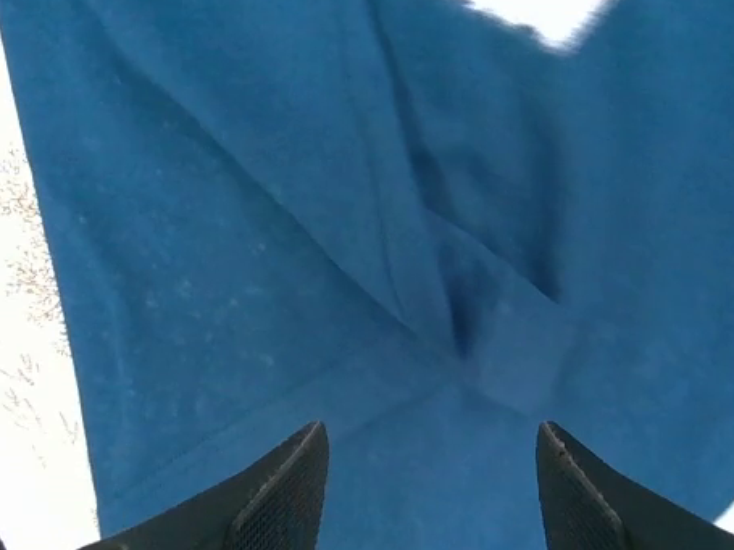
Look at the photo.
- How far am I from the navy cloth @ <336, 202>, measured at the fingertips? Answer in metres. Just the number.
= 0.095
